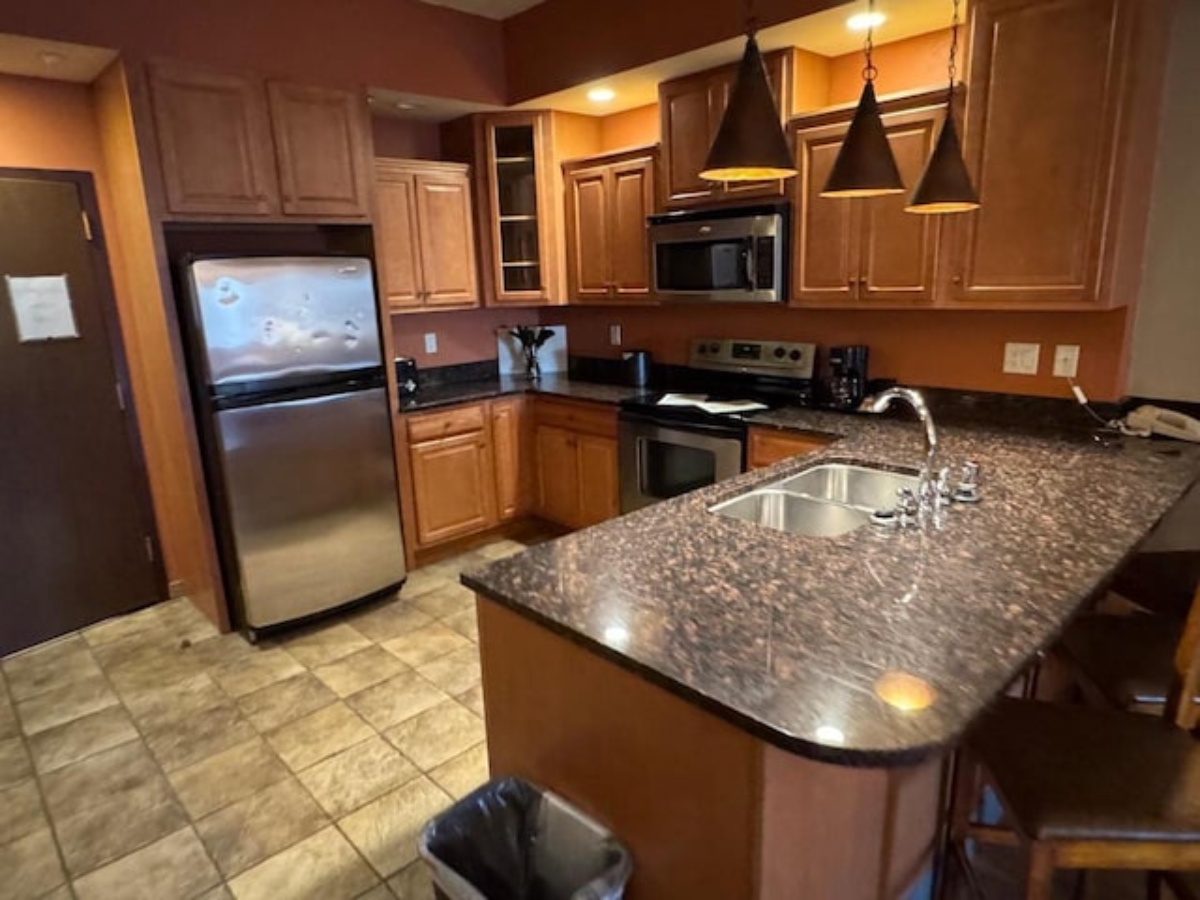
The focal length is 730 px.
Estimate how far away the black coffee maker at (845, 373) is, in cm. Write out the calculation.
Opposite edges: (848, 345), (846, 409)
Real size ≈ 29.2 cm
Size in the image = √((848 - 846)² + (409 - 345)²) = 64 px
Distance from the camera = focal length × real size / size in the image = 730 × 29.2 / 64 = 333.1 cm
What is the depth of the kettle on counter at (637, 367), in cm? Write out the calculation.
Opposite edges: (639, 349), (639, 390)
Real size ≈ 22.9 cm
Size in the image = 390 - 349 = 41 px
Distance from the camera = focal length × real size / size in the image = 730 × 22.9 / 41 = 407.7 cm
